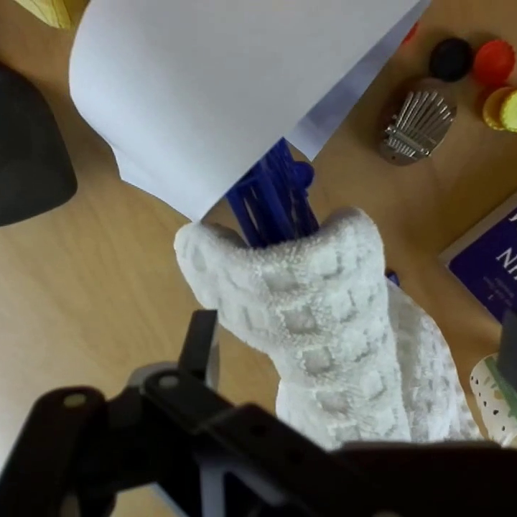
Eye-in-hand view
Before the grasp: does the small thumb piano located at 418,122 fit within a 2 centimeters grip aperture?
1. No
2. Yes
1.
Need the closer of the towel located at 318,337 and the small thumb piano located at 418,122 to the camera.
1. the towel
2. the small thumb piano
1.
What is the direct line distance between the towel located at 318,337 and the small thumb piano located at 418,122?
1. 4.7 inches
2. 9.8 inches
2.
